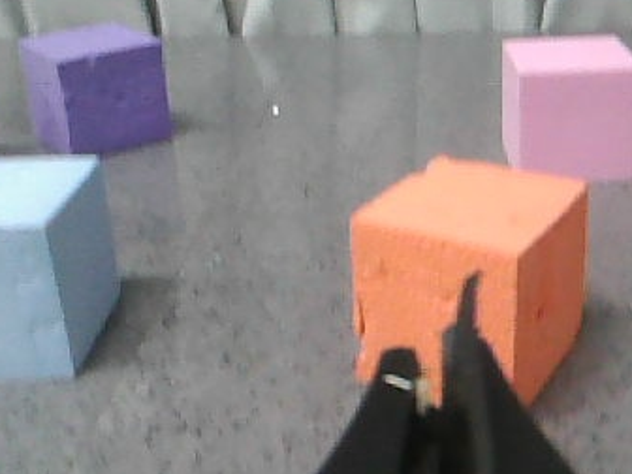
Q: In this image, how far are the gripper's fingertips from the orange foam cube at (461, 219), in centimetres? Don't use digits.
A: eighteen centimetres
